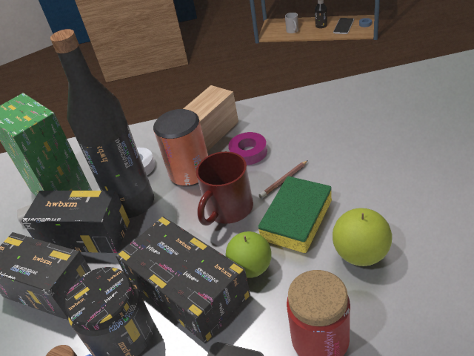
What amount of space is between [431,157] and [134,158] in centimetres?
46.9

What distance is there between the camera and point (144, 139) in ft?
3.086

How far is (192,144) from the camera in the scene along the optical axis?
772 mm

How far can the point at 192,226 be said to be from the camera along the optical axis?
0.759 m

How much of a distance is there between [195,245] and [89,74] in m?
0.265

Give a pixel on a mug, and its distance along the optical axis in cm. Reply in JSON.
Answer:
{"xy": [227, 196], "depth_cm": 71.3}

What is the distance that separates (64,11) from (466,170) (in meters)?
2.538

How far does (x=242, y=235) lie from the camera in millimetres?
658

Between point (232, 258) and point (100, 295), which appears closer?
point (100, 295)

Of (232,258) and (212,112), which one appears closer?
(232,258)

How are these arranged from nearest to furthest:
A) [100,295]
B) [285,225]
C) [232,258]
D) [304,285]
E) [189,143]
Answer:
1. [304,285]
2. [100,295]
3. [232,258]
4. [285,225]
5. [189,143]

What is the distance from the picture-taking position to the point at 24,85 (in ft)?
8.566

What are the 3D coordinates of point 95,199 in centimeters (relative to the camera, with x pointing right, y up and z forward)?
(-20.9, -3.1, 72.9)

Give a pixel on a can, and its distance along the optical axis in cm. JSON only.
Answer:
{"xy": [181, 144], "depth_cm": 76.3}

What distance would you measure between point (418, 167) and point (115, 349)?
52.3 cm

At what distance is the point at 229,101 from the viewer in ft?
2.928

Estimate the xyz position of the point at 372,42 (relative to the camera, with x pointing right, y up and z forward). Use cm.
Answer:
(66.1, 66.1, 241.2)

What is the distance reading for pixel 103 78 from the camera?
100.22 inches

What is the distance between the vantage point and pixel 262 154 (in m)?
0.842
